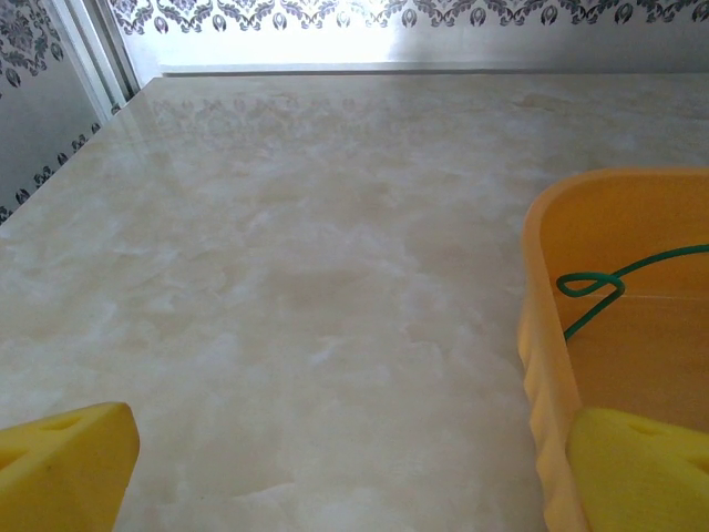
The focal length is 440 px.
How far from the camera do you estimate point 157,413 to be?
0.181 meters

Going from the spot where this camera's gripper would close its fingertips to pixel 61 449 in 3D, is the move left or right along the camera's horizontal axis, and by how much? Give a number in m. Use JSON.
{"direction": "left", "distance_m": 0.049}

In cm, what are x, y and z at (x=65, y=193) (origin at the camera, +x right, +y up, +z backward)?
(-19.7, 5.3, -30.3)

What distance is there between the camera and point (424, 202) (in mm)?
269

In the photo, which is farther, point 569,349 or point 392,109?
point 392,109

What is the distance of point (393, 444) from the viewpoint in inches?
6.53

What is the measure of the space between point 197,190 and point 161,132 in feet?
0.327

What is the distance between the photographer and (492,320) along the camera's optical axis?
203 mm

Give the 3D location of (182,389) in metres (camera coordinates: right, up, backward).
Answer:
(-0.072, -0.052, -0.188)

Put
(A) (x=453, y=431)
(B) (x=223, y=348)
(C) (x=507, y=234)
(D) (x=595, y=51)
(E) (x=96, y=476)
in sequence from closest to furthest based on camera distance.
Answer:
(E) (x=96, y=476) → (A) (x=453, y=431) → (B) (x=223, y=348) → (C) (x=507, y=234) → (D) (x=595, y=51)

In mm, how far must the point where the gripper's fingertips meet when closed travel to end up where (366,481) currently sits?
76

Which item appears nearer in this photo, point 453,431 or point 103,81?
point 453,431

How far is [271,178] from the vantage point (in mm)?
298

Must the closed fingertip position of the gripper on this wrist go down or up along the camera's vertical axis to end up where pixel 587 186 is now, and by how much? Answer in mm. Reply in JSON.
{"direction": "up", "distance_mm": 67}

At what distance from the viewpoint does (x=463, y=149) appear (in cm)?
30.8

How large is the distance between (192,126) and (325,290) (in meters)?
0.221

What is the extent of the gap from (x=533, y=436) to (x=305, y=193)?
0.626 feet

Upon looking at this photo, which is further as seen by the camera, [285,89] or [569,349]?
[285,89]

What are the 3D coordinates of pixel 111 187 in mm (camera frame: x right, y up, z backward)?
(-166, 57, -304)

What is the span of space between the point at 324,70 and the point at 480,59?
0.148 meters

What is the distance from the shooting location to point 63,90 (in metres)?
0.408

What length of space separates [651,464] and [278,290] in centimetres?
17.8

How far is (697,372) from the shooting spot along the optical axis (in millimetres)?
173

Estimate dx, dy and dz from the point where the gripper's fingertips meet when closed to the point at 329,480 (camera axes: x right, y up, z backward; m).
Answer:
(-0.007, -0.043, -0.064)

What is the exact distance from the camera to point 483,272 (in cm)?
22.5

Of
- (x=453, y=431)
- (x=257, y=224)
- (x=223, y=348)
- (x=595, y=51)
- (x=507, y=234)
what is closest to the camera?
(x=453, y=431)

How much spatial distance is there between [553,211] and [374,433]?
10.9 centimetres
